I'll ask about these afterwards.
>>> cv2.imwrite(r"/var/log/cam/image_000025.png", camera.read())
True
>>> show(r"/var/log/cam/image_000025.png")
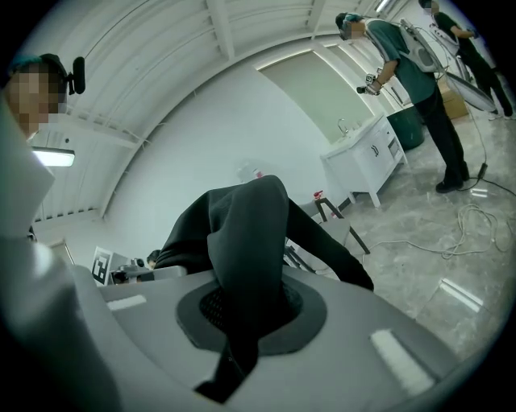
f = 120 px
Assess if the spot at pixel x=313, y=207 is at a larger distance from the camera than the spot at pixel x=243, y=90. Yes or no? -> No
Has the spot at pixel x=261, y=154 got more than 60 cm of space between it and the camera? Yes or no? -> Yes
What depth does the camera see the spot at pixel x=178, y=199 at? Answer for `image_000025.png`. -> 156 cm
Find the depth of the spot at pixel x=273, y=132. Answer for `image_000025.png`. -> 155 cm
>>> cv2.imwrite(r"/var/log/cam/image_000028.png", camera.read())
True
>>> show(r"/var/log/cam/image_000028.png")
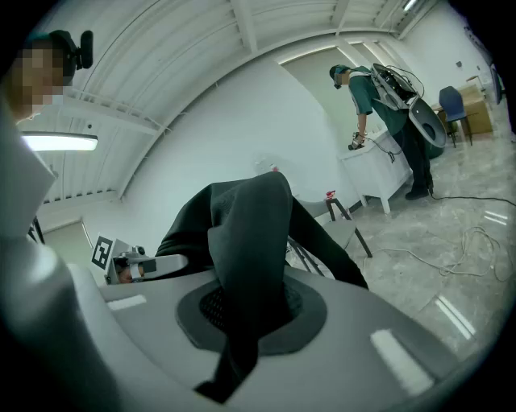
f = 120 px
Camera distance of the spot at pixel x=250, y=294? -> 8 cm
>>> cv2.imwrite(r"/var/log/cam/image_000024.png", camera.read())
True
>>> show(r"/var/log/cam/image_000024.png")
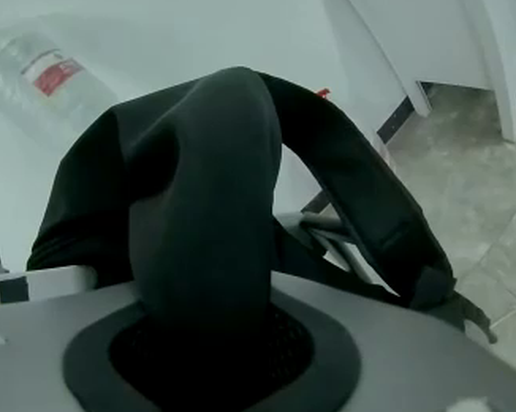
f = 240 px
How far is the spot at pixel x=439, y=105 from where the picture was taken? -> 105 cm
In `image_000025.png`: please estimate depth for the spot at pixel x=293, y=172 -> 160 cm
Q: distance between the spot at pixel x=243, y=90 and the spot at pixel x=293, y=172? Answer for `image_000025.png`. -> 151 cm
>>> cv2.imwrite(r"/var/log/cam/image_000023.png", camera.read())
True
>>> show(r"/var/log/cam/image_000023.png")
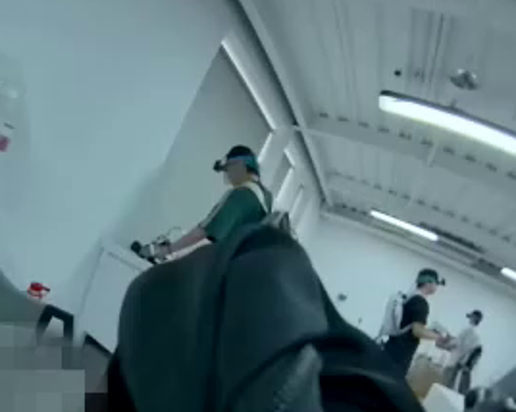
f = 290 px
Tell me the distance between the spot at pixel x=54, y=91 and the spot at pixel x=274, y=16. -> 229 cm
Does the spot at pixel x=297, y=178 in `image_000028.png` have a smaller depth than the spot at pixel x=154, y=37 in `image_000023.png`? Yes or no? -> Yes
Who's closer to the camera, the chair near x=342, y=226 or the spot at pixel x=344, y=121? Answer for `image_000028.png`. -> The chair near x=342, y=226
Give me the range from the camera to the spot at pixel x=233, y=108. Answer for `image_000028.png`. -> 155 cm
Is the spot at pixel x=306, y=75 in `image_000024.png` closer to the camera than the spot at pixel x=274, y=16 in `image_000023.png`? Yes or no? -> Yes
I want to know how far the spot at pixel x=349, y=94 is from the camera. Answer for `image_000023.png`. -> 354 cm
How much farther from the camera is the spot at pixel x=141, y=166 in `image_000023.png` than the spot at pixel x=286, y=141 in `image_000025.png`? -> 55 cm
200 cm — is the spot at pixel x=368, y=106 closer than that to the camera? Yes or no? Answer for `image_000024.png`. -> Yes
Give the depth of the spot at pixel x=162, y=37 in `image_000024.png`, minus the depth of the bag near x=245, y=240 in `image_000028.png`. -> 49 cm
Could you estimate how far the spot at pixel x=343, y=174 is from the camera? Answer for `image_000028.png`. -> 158 cm
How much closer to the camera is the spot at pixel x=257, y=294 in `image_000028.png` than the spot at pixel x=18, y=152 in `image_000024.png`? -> 45 cm
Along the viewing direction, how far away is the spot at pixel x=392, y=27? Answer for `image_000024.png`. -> 72 cm
